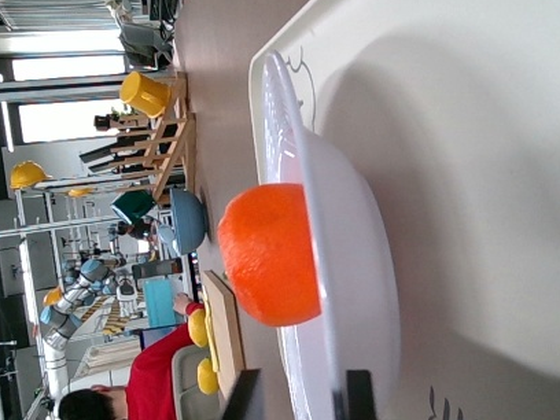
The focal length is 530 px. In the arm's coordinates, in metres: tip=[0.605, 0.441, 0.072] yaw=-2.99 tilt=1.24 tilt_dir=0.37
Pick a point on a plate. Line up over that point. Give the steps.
Plate: at (354, 335)
Where the gripper would land: (485, 352)
Offset right in the image ≈ -0.008 m
Offset up in the image ≈ 0.012 m
Image right, in the arm's axes = (cos(yaw), sin(yaw)) = (cos(-2.99), sin(-2.99)) = (-0.989, -0.151)
Image up, in the arm's axes = (-sin(yaw), cos(yaw)) = (0.151, -0.989)
Move = offset right × image right + offset up × image up = -0.008 × (-0.989, -0.151) + 0.012 × (0.151, -0.989) = (0.010, -0.011) m
Goal = tip + move = (0.605, 0.441) + (0.010, -0.011) = (0.615, 0.430) m
Distance to move = √(0.010² + (-0.011)²) = 0.015 m
Lined up before moving (within 0.02 m)? 0.015 < 0.02, so yes
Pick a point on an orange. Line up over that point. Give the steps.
Orange: at (262, 225)
Where the gripper would land: (485, 352)
Offset right in the image ≈ -0.078 m
Offset up in the image ≈ 0.028 m
Image right, in the arm's axes = (cos(yaw), sin(yaw)) = (cos(-2.99), sin(-2.99)) = (-0.989, -0.151)
Image up, in the arm's axes = (-sin(yaw), cos(yaw)) = (0.151, -0.989)
Move = offset right × image right + offset up × image up = -0.078 × (-0.989, -0.151) + 0.028 × (0.151, -0.989) = (0.081, -0.016) m
Goal = tip + move = (0.605, 0.441) + (0.081, -0.016) = (0.686, 0.425) m
Distance to move = √(0.081² + (-0.016)²) = 0.083 m
Lined up before moving (within 0.02 m)? 0.083 ≥ 0.02, so no
